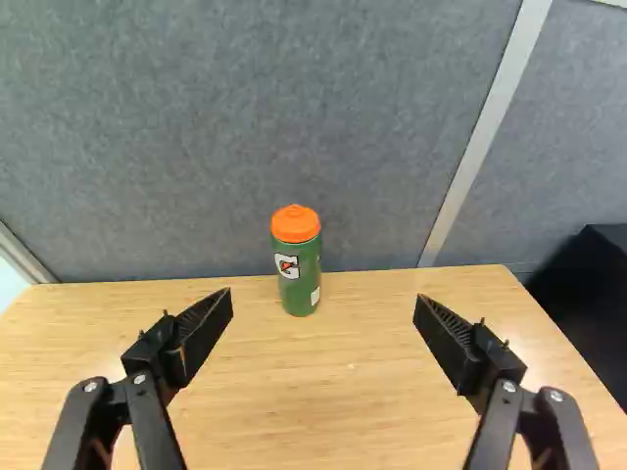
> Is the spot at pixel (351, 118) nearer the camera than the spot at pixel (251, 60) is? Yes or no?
no
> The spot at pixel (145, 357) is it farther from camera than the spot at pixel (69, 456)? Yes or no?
yes
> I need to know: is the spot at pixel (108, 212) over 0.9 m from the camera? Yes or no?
no
